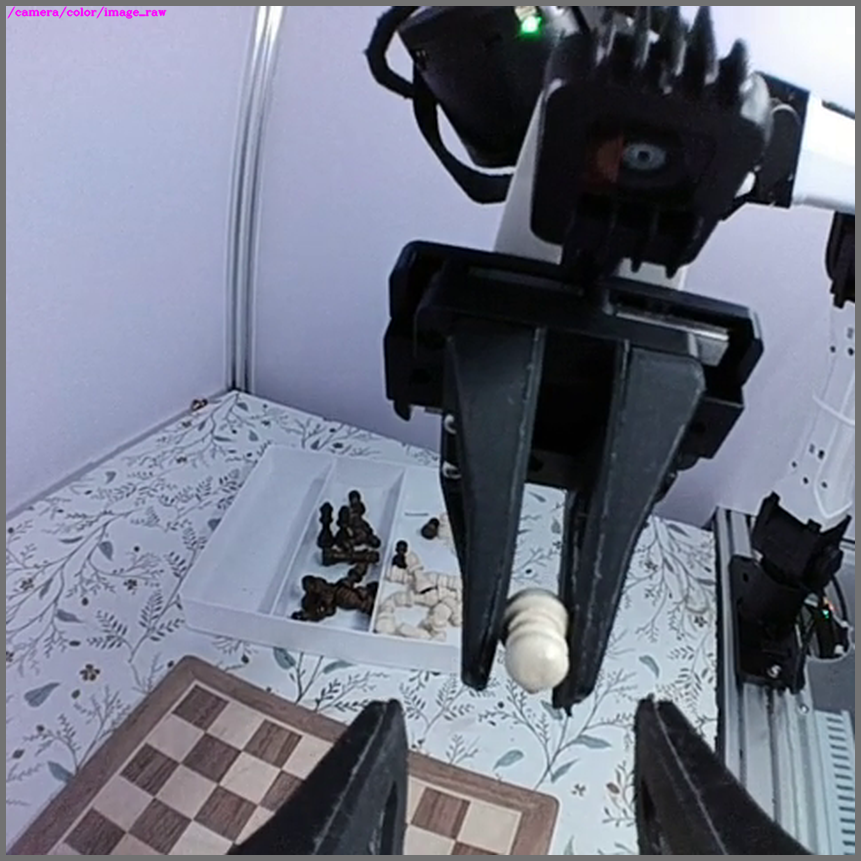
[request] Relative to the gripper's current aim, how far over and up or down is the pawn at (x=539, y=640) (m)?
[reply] 0.003 right / 0.003 up
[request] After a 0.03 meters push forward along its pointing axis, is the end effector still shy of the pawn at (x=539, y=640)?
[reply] no
